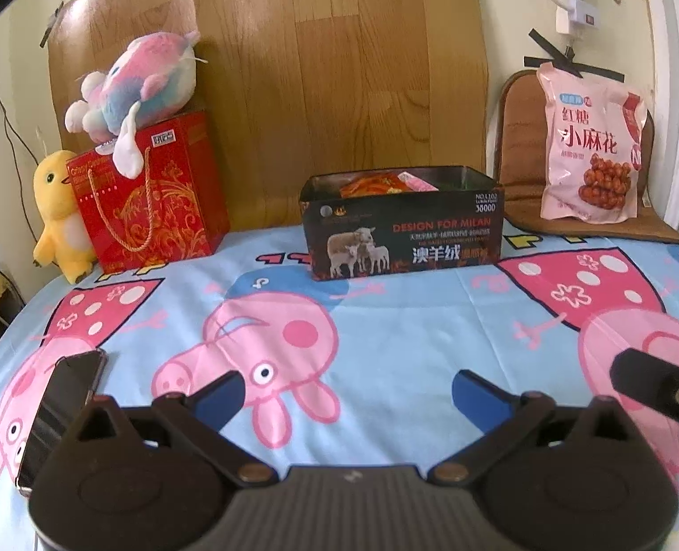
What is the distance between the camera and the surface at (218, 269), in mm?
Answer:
Approximately 381 millimeters.
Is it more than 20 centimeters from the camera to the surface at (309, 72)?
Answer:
Yep.
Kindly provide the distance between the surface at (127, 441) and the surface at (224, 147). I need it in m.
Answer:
Somewhere around 0.479 meters.
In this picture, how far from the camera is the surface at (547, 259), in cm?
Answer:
Its depth is about 31.8 centimeters.
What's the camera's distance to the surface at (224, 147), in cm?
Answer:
Looks like 45.6 centimeters.
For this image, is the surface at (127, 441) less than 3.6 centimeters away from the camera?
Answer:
Nope.
